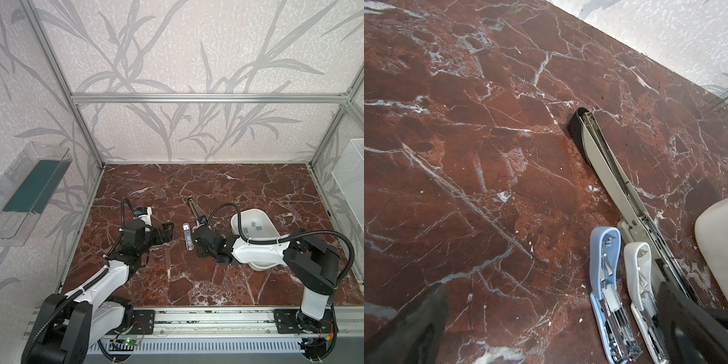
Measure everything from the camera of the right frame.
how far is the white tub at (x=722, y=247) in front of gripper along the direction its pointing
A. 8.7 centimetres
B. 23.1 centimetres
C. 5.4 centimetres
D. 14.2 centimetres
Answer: D
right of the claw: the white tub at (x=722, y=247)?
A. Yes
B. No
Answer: A
